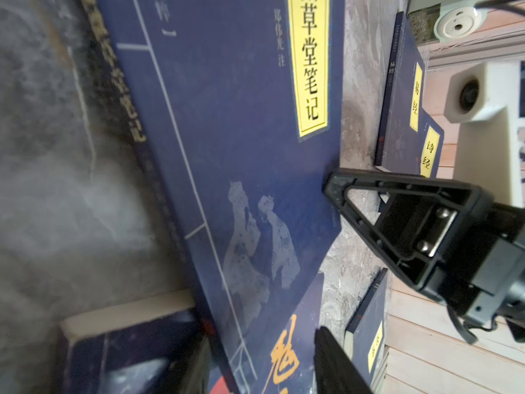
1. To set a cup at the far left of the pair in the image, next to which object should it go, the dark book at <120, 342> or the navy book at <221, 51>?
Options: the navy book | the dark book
the dark book
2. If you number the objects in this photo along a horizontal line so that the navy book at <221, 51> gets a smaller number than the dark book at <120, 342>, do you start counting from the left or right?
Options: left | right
right
